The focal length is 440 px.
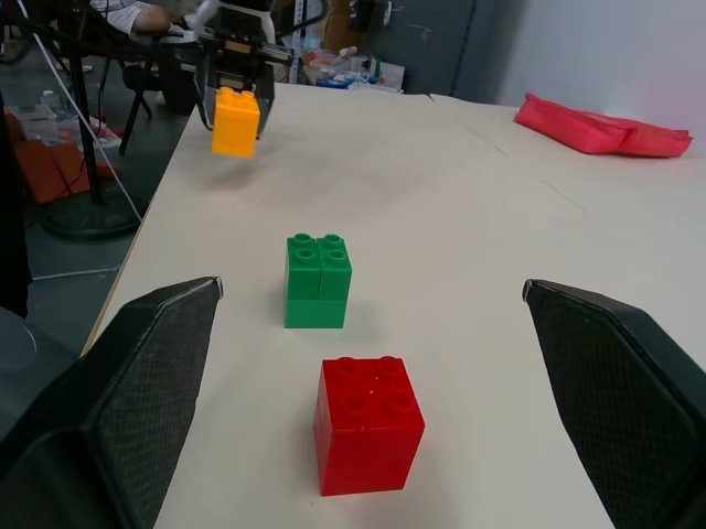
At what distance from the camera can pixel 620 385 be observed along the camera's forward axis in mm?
68

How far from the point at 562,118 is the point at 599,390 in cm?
70.2

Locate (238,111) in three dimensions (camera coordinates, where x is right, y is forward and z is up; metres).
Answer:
(-0.073, 0.291, 0.102)

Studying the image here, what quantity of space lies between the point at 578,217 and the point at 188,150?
1.206 feet

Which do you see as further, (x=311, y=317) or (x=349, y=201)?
(x=349, y=201)

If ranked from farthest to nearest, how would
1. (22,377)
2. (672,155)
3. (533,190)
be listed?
(672,155) > (533,190) > (22,377)

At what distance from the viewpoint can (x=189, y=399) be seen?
0.266 ft

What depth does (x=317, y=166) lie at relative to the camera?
0.413 metres

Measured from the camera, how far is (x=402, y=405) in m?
0.140

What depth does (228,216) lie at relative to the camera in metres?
0.309

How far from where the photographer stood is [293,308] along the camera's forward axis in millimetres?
214

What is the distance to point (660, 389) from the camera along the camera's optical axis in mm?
60

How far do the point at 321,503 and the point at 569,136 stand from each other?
0.673 meters

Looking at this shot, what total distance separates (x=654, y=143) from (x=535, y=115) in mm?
185

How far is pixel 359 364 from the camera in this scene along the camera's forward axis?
0.153 meters

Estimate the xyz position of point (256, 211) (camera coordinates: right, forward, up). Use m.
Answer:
(-0.067, 0.321, 0.039)

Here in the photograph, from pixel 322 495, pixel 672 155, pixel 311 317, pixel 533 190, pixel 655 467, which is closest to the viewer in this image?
pixel 655 467

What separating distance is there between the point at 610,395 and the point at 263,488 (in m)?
0.120

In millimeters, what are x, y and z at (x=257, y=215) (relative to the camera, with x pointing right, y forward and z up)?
(-65, 317, 35)

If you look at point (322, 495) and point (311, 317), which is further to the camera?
point (311, 317)

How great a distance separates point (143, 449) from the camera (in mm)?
63

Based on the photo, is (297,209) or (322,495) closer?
(322,495)

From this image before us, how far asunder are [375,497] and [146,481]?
0.109 metres
